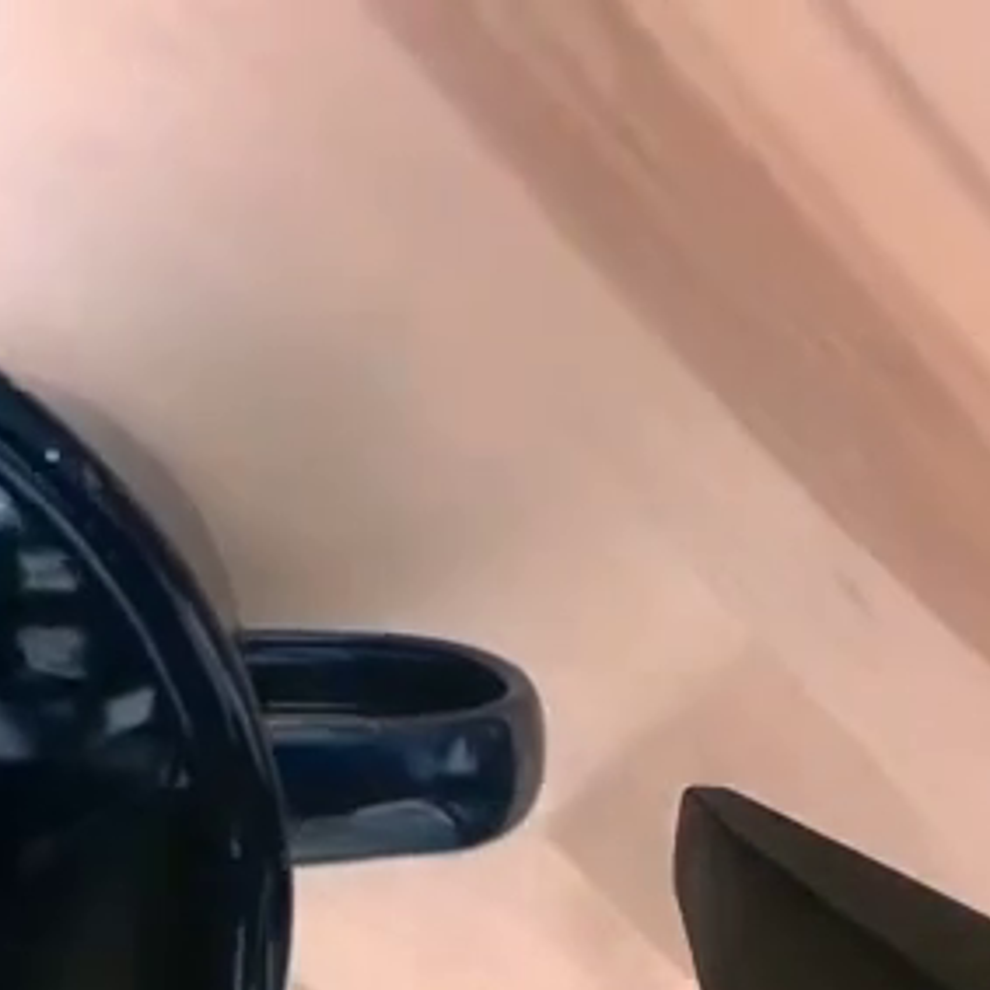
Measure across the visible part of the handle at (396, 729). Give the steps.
Physical size ≈ 2.3 cm
Edges: (388, 636), (409, 855)
Apparent size = √((409 - 388)² + (855 - 636)²) = 220 px
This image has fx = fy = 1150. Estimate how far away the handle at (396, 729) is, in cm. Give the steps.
Distance = focal length · physical size / apparent size = 1150 · 2.3 / 220 = 12.0 cm
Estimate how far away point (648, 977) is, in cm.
19.4
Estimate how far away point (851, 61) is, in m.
0.17
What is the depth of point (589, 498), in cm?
17.7
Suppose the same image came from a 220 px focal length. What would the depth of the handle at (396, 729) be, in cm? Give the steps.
Distance = focal length · physical size / apparent size = 220 · 2.3 / 220 = 2.3 cm
